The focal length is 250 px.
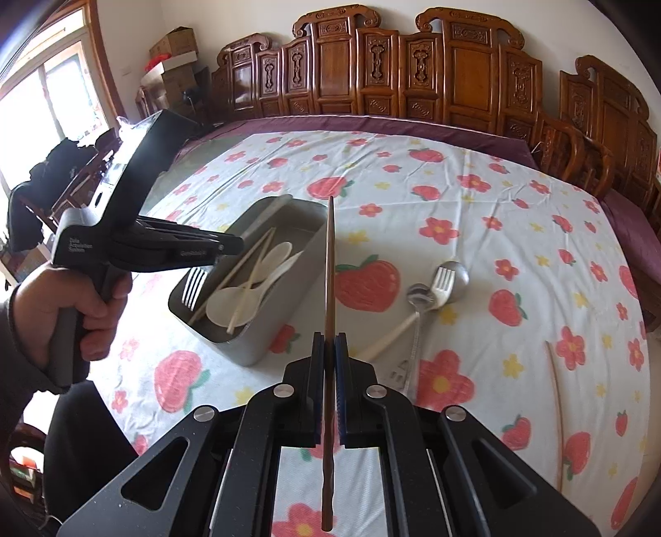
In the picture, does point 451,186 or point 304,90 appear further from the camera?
point 304,90

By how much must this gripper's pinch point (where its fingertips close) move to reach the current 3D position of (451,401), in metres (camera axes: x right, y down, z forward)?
(0.109, 0.074, 0.062)

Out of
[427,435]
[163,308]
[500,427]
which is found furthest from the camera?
[163,308]

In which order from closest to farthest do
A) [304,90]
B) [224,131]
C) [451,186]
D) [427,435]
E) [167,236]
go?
[427,435]
[167,236]
[451,186]
[304,90]
[224,131]

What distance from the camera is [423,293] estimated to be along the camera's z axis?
0.269 meters

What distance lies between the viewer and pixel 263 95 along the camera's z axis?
1.293 metres

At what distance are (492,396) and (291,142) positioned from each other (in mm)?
711

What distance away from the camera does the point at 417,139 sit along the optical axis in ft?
1.811

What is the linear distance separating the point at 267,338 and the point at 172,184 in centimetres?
64.5

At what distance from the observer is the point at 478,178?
0.412 metres

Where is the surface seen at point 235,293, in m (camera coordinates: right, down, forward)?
(-0.107, 0.017, 0.278)

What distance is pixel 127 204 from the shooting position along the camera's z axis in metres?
0.109

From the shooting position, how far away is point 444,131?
862 mm

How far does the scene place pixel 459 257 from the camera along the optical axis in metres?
0.294

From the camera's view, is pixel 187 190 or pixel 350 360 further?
pixel 187 190

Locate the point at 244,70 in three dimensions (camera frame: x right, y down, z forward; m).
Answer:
(-0.571, -1.416, 1.219)

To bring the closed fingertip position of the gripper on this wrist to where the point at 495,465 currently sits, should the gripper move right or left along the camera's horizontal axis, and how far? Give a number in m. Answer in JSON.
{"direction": "right", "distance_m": 0.045}

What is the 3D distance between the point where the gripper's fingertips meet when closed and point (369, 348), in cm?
12.1

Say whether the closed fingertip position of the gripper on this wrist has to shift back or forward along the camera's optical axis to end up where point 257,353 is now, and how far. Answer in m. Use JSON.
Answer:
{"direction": "forward", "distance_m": 0.106}

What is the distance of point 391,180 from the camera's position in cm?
42.9

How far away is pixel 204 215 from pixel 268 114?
131.9 centimetres

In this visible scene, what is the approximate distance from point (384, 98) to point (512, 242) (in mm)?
1102

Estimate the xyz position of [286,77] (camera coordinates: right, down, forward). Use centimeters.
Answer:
(-25.2, -120.4, 115.5)

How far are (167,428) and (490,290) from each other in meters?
0.399

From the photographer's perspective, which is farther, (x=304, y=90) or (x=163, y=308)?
(x=304, y=90)

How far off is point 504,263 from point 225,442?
34.6 cm

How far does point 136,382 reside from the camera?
0.777ft
